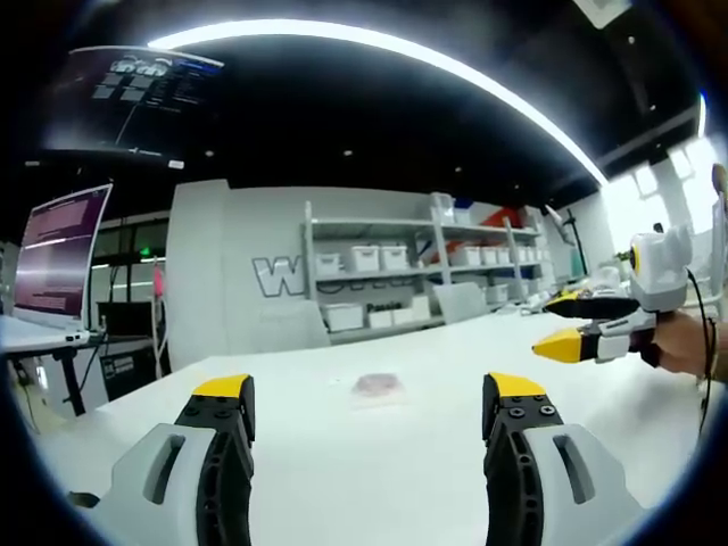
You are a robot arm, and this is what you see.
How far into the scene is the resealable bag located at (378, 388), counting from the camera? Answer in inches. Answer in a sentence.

From where the picture was taken, the resealable bag located at (378, 388) is about 15.0 inches away.

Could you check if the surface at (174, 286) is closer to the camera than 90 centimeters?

no

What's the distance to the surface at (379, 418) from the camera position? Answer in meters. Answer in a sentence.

Seen from the camera, the surface at (379, 418) lies at a depth of 0.285 meters.

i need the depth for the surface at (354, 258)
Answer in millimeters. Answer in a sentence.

The surface at (354, 258) lies at roughly 2369 millimeters from the camera.

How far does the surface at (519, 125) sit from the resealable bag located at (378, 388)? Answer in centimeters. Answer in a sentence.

The resealable bag located at (378, 388) and the surface at (519, 125) sit about 349.5 centimeters from each other.

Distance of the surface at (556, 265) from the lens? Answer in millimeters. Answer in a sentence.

The surface at (556, 265) appears at a camera distance of 4115 millimeters.

